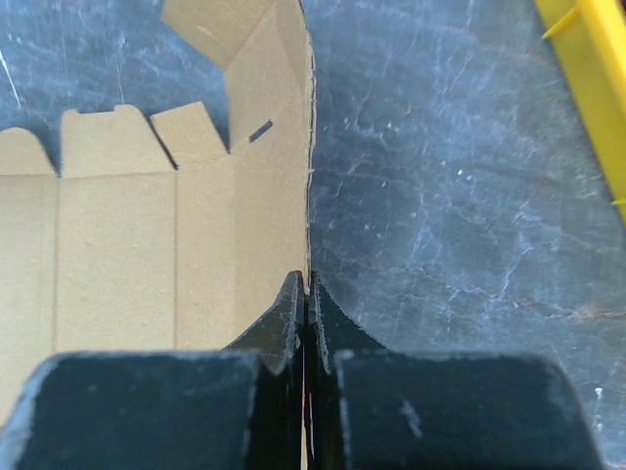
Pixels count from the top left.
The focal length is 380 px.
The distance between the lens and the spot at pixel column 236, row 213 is 9.5 inches.
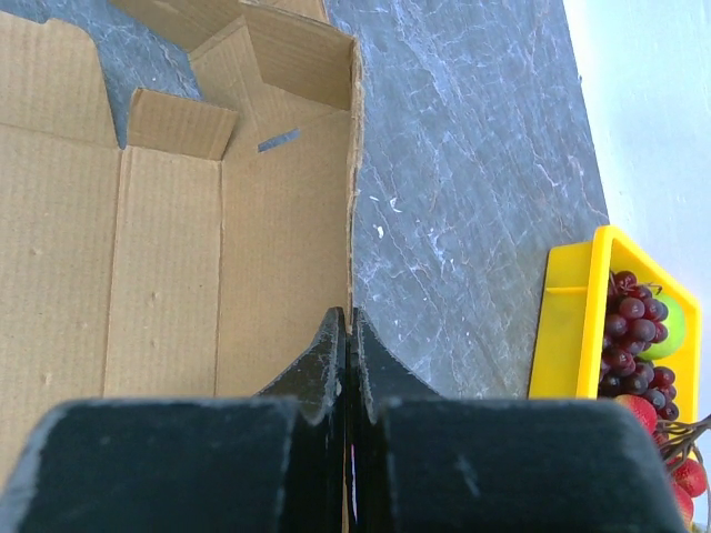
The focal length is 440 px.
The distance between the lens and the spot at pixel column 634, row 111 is 19.3 inches.
